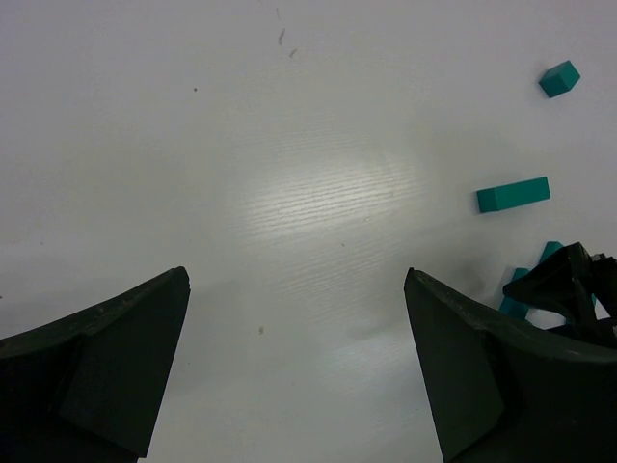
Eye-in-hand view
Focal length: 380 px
Tell me whether the bar seen at (x=513, y=193) is left or right of the end effector.
Right
How far apart sideways are the gripper tips and the small cube seen at (x=560, y=78), and in what direction?
Right 11.3 in
Approach-axis distance from fingertips to the bar seen at (x=513, y=193), please.
7.8 in
Estimate the camera's range to the small cube seen at (x=560, y=78).
16.4 in
